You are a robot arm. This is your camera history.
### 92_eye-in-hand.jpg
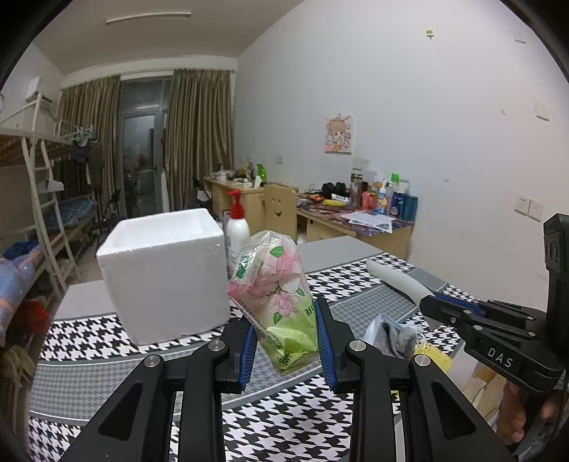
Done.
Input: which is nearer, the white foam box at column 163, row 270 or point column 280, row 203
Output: The white foam box at column 163, row 270.
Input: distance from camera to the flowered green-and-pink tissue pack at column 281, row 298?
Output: 0.103 m.
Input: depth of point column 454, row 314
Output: 0.130 m.
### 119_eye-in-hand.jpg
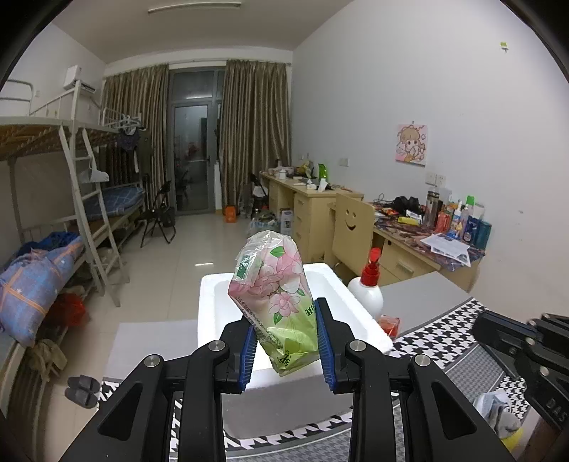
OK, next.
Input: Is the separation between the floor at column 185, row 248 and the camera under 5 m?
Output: Yep.
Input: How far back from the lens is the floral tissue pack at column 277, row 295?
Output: 0.101 m.
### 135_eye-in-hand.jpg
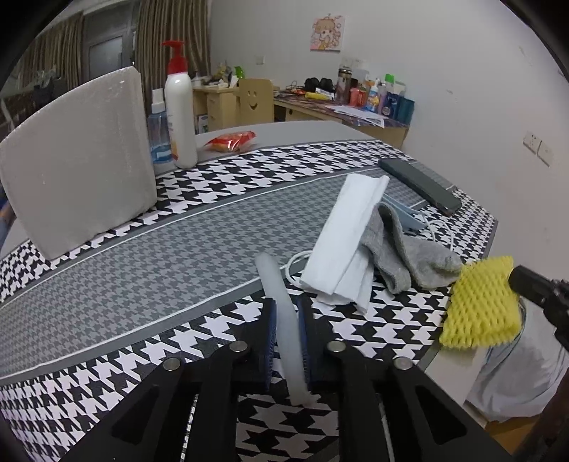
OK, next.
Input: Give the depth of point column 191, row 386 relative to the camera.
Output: 0.062 m.
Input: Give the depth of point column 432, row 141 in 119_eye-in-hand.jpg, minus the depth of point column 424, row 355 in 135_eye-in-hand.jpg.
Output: 0.989 m.
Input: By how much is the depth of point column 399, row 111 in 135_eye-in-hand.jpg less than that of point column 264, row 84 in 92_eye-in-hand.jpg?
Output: 1.461 m.
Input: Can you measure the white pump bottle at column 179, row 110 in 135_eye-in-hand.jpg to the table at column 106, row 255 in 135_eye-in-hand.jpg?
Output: 0.204 m.
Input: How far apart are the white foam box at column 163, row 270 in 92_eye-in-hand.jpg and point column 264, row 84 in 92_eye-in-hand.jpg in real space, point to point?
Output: 3.052 m.
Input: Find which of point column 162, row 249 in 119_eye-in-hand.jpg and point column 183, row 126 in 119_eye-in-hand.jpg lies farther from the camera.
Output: Point column 183, row 126 in 119_eye-in-hand.jpg.
